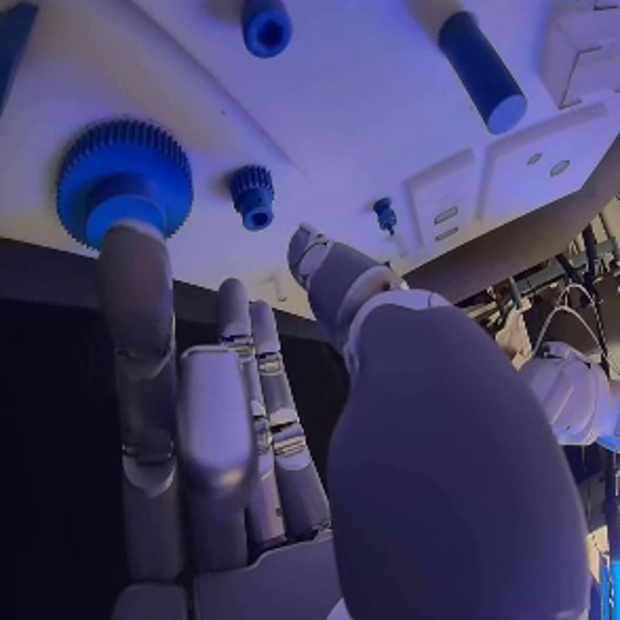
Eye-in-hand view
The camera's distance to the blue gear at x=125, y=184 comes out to 102 mm.
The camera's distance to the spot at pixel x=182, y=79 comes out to 95 mm.
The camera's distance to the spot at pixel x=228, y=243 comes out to 198 mm.
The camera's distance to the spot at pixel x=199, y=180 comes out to 143 mm.
